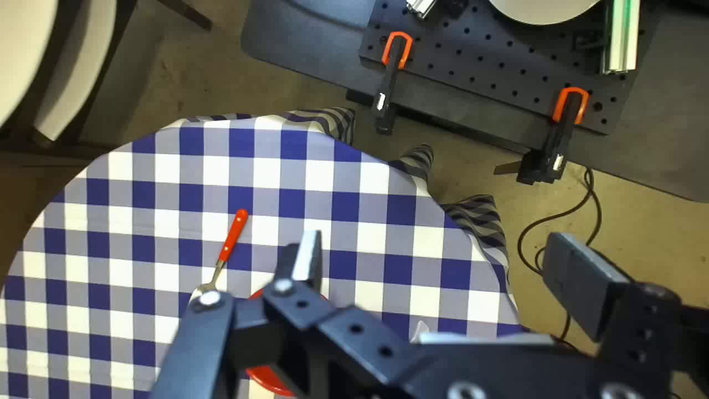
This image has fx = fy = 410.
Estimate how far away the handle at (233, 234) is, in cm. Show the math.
True size ~ 8.8 cm
Edge pixels: (223, 261), (244, 209)
Apparent size = sqrt((244 - 223)**2 + (261 - 209)**2) = 56 px
Depth = focal length * true size / apparent size = 410 * 8.8 / 56 = 64.4 cm
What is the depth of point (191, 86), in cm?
139.5
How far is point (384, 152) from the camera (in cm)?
129.6
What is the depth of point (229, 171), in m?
0.620
